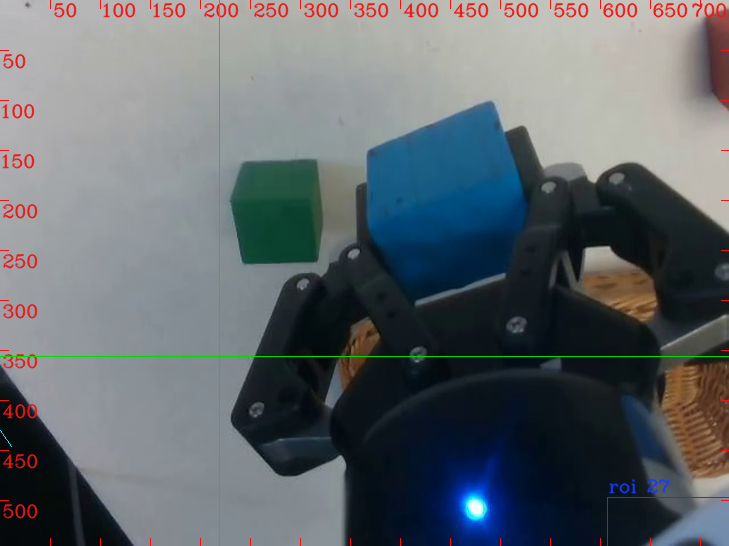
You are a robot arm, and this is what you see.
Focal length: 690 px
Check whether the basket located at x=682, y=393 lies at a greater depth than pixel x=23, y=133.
Yes
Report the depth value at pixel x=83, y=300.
About 53.3 centimeters
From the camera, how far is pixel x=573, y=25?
About 39.6 centimeters
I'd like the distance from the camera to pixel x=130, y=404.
About 60.2 centimeters
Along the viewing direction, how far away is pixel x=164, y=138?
About 44.8 centimeters
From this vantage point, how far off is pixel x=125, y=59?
About 41.7 centimeters
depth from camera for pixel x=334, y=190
About 46.6 centimeters
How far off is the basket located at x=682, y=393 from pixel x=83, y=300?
About 47.5 centimeters
